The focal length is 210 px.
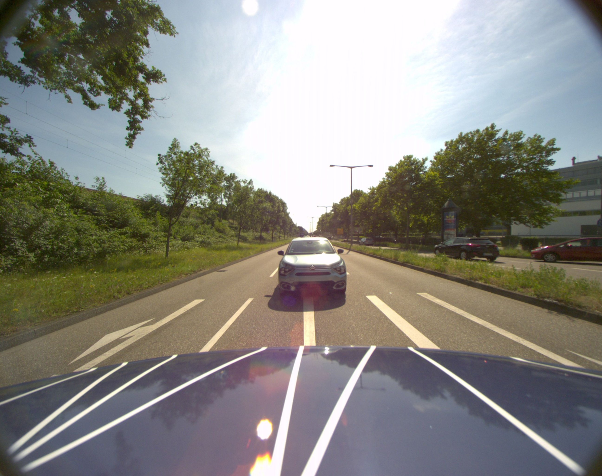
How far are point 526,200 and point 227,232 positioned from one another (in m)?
38.0

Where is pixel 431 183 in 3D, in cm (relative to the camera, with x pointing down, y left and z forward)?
(-695, -1580, 2586)

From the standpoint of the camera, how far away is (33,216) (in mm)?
9547

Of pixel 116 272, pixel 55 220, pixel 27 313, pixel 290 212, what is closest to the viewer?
pixel 27 313

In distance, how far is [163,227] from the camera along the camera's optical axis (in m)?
18.7

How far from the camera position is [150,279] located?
745cm

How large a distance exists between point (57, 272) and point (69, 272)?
436 mm

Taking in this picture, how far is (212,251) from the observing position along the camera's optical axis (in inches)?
799

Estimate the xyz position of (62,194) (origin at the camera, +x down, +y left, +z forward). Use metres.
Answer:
(-2.92, 15.40, 13.56)

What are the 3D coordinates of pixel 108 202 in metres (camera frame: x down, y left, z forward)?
(-2.79, 14.10, 15.38)

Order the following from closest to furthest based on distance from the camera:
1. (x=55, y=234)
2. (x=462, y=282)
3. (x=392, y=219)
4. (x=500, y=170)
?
1. (x=462, y=282)
2. (x=55, y=234)
3. (x=500, y=170)
4. (x=392, y=219)

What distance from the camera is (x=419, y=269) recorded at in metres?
8.88

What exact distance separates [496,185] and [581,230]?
64.9 metres

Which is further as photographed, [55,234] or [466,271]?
[55,234]

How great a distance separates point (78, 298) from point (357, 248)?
18684mm

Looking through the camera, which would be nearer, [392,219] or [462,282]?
[462,282]

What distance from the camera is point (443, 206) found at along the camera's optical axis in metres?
26.6

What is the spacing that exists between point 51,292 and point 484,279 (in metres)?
12.5

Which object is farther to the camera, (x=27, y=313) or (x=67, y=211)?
(x=67, y=211)

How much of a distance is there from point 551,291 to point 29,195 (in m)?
18.6

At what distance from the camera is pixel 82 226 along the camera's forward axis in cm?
1216

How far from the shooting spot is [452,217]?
830 inches

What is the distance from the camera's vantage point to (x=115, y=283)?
7069 mm
